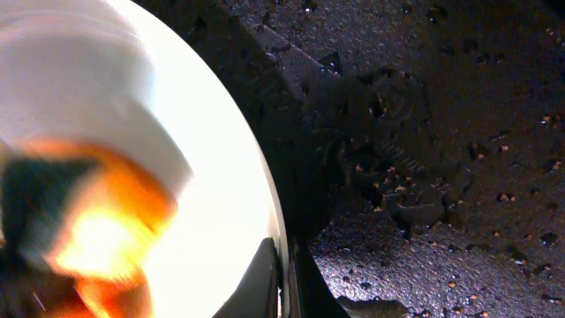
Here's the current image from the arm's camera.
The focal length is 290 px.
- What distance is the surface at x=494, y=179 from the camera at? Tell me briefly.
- Maybe 85 mm.
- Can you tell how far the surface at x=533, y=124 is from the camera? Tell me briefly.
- Maybe 81 mm.
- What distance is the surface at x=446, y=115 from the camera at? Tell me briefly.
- Maybe 85 mm.
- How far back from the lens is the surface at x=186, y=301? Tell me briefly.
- The camera is 113 mm from the surface at x=186, y=301.
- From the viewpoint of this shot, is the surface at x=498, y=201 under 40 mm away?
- No.
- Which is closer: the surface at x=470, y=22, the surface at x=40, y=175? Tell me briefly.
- The surface at x=470, y=22, by the look of it.
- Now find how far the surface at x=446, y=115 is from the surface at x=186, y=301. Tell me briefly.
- Estimated: 115 mm.
